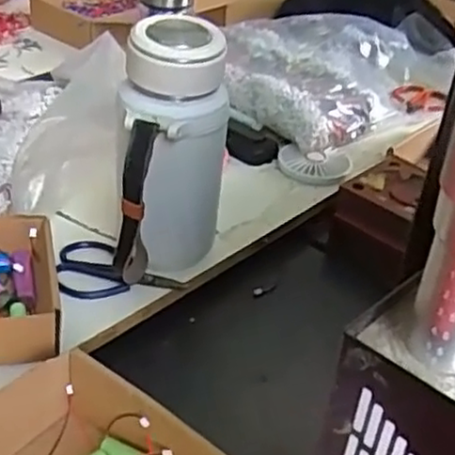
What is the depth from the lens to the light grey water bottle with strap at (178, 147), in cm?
61.1
